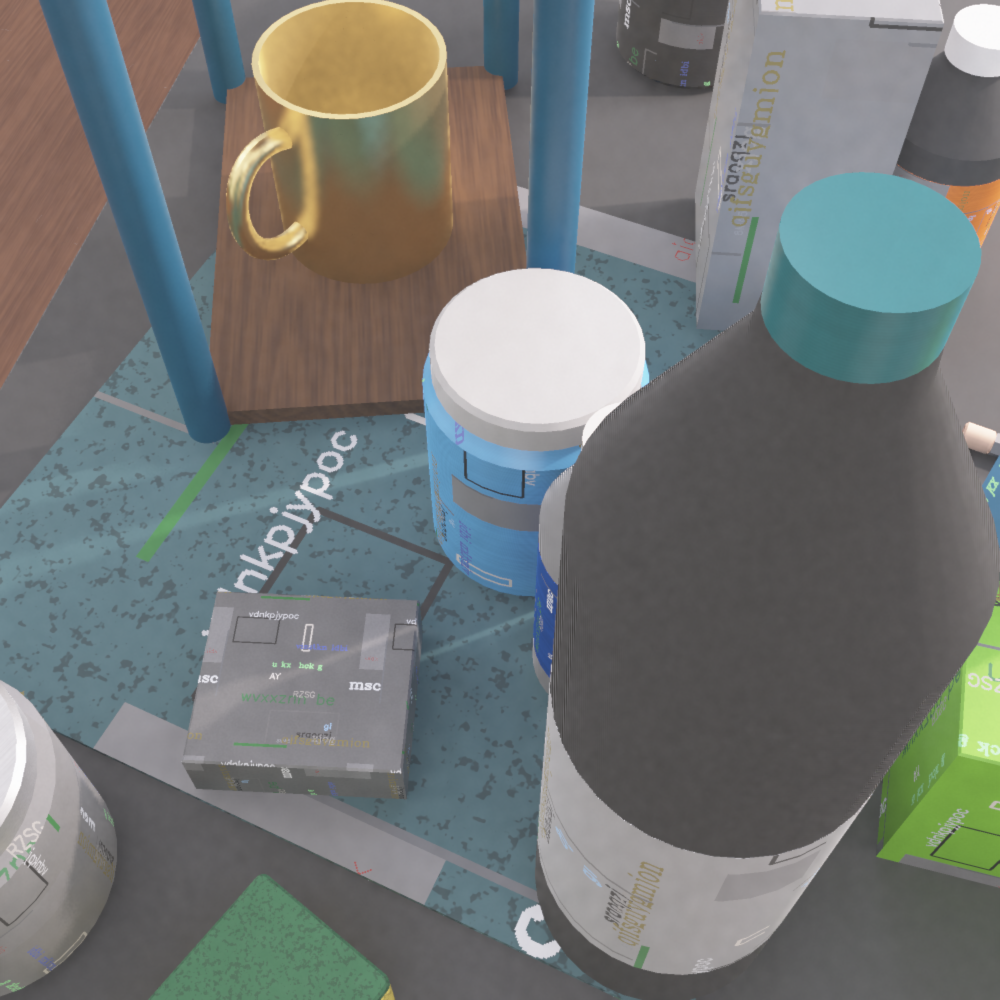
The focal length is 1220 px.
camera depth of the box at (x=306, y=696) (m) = 0.450
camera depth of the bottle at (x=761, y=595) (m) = 0.213
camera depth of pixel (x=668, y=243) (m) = 0.622
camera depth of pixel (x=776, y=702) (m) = 0.222
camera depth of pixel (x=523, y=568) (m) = 0.480
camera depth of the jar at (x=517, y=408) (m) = 0.415
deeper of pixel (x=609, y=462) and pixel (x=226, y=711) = pixel (x=226, y=711)
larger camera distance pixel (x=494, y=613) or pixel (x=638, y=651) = pixel (x=494, y=613)
